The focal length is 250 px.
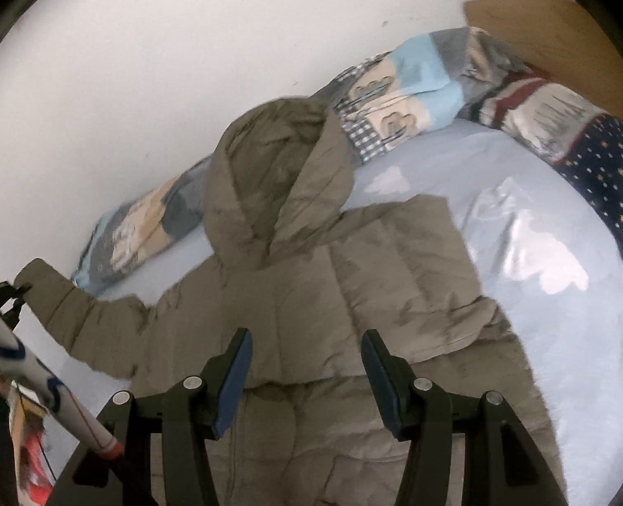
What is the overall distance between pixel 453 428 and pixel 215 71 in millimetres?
1114

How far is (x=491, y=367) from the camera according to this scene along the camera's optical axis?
5.86 inches

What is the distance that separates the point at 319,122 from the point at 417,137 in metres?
0.282

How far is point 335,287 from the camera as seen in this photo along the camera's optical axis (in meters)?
0.255

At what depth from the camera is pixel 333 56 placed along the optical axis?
74.9 cm

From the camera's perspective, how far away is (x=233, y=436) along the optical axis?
0.186m

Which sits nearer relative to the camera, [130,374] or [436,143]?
[130,374]

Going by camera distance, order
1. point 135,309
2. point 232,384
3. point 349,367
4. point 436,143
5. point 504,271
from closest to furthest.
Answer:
point 232,384 < point 349,367 < point 504,271 < point 135,309 < point 436,143

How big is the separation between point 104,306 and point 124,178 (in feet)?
3.042

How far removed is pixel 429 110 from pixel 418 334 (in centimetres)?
49.6

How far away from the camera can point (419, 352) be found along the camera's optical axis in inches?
7.14

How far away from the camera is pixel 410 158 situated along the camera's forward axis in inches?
19.02

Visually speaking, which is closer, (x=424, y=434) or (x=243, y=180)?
(x=424, y=434)

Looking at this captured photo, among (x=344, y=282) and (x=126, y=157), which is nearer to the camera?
(x=344, y=282)

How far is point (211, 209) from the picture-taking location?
0.413 meters

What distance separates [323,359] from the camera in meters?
0.203

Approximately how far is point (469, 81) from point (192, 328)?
743mm

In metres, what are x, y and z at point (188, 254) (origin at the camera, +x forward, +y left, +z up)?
(0.588, 0.310, 0.000)

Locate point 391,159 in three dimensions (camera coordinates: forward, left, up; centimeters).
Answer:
(50.7, -17.2, 20.5)

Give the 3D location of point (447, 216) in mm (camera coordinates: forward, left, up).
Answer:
(254, -152, 43)

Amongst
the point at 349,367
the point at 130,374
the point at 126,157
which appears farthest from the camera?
the point at 126,157

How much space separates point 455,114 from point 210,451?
0.743 m

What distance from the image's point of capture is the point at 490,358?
156 mm
